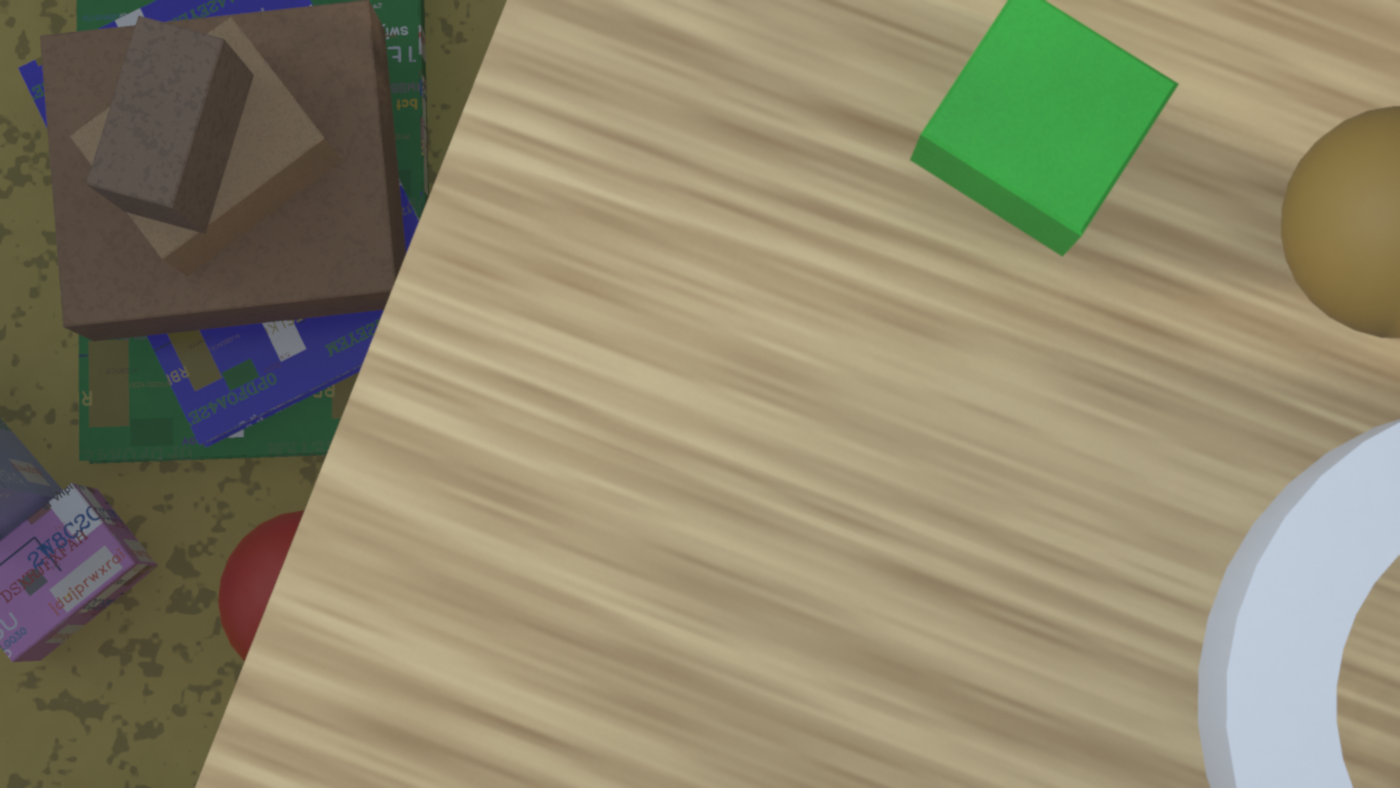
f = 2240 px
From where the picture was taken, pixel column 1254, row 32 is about 44.0 cm away.
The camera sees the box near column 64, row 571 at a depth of 99.2 cm.
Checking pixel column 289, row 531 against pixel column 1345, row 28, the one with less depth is pixel column 1345, row 28.
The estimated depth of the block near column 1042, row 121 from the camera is 41.3 cm.
